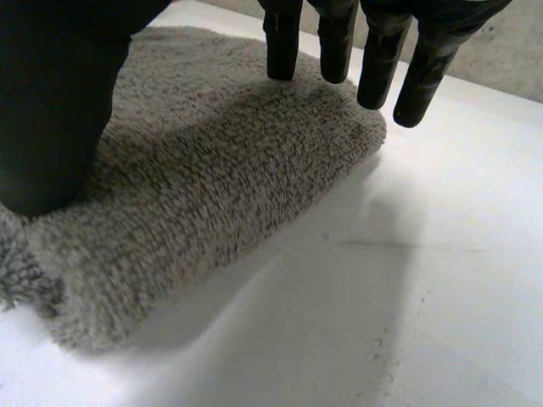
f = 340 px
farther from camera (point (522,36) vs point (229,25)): point (229,25)
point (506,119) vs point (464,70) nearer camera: point (506,119)
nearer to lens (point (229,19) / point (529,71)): point (529,71)
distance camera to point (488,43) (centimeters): 50.8
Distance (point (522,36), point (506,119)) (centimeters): 20.1
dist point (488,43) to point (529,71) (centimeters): 7.3
